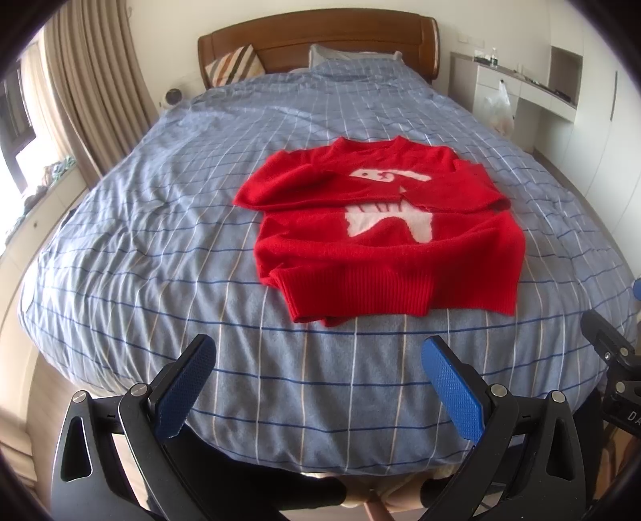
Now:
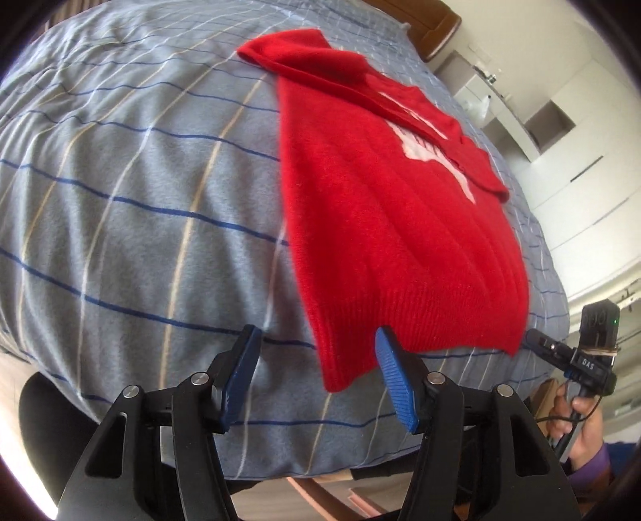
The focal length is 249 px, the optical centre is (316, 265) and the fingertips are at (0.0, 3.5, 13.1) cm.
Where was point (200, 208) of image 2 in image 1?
[224, 319]
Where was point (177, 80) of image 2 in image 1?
[203, 243]
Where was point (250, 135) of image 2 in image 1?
[244, 271]
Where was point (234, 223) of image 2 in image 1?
[239, 323]
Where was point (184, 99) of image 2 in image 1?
[210, 256]
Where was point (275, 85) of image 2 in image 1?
[261, 222]
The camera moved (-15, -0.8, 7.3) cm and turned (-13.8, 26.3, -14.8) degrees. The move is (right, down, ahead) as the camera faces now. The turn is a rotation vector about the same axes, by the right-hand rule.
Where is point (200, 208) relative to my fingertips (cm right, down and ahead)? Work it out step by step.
In image 1: (224, 319)
Lens distortion: significant, but it mostly cancels in the depth
Without the rotation = (224, 319) rotated by (13.8, -26.3, 14.8) degrees = (49, 214)
Parallax in x = 49 - 200 = -151 px
Pixels from centre = 49 - 316 = -267 px
Depth = (focal length * move right - pixels from centre * move ahead) / parallax = (249 * (-15) - (-267) * 7.3) / (-151) = (-3735 - (-1949.1)) / (-151) = -1785.9 / (-151) = 11.8 cm
Right of the camera: about -6.0 cm
Down from the camera: about -3.1 cm
From the fingertips = (right, down, depth) - fingertips = (-6.0, -3.1, 11.8) - (0.0, 3.5, 13.1) = (-6.0, -6.6, -1.3) cm
Between the fingers? no
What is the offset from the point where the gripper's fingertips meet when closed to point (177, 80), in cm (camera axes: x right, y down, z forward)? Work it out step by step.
In image 1: (203, 243)
Lens distortion: too large to triangulate
Depth by eye: about 13.0 cm
Right of the camera: about -10.9 cm
Down from the camera: about -14.5 cm
From the fingertips = (right, down, depth) - fingertips = (-10.9, -14.5, 13.0) - (0.0, 3.5, 13.1) = (-10.9, -18.0, -0.1) cm
Between the fingers? no
